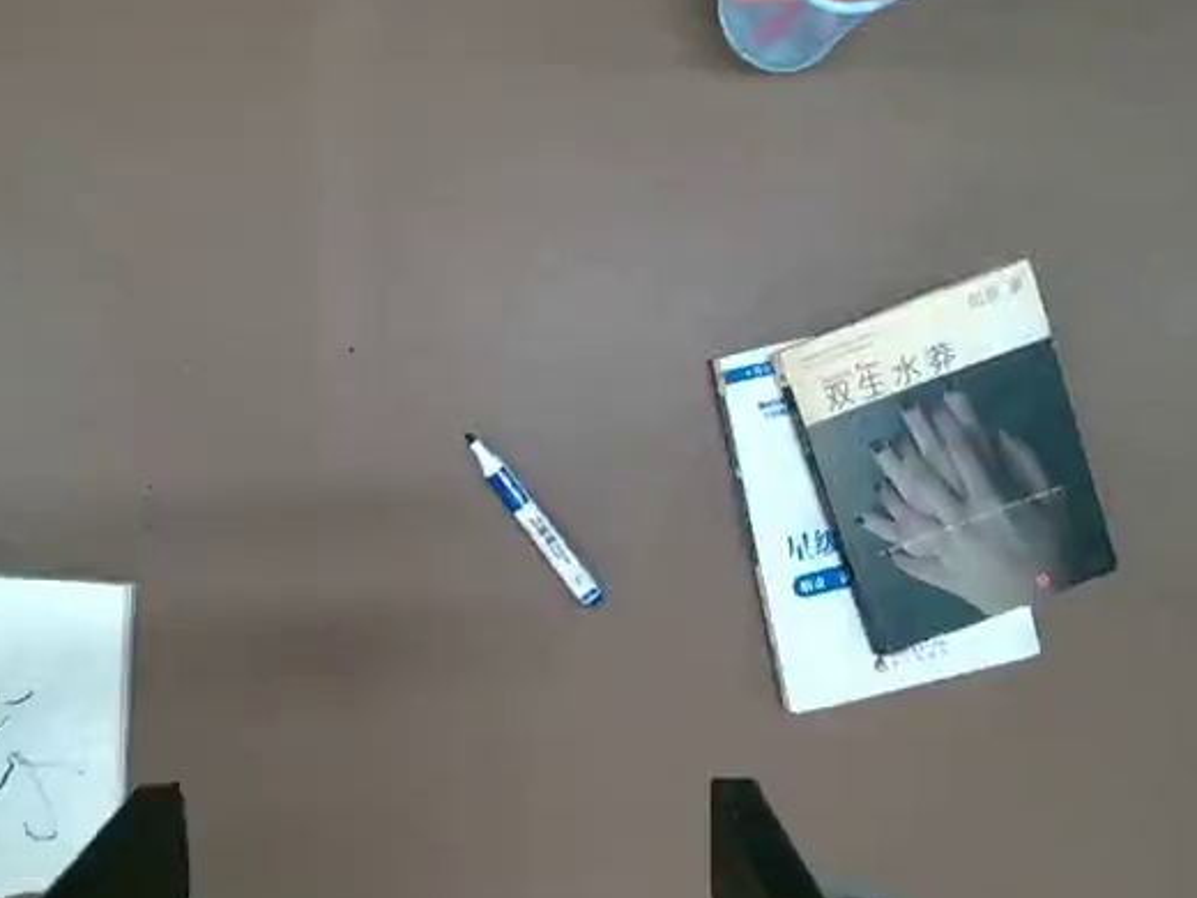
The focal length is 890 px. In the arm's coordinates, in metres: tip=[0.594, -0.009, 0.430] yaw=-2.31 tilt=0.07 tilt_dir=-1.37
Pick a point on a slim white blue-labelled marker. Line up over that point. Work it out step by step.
Slim white blue-labelled marker: at (498, 475)
Going straight down, the gripper lands at: (468, 518)
Offset right in the image: about 0.019 m
Offset up in the image: about 0.028 m
Image right, in the arm's axes = (cos(yaw), sin(yaw)) = (cos(-2.31), sin(-2.31)) = (-0.674, -0.739)
Image up, in the arm's axes = (-sin(yaw), cos(yaw)) = (0.739, -0.674)
Move = offset right * image right + offset up * image up = 0.019 * (-0.674, -0.739) + 0.028 * (0.739, -0.674) = (0.008, -0.033) m
Goal = tip + move = (0.594, -0.009) + (0.008, -0.033) = (0.602, -0.042) m
Length of the move = sqrt(0.008^2 + (-0.033)^2) = 0.034 m
Already lined up (within 0.02 m)? 0.034 >= 0.02, so no
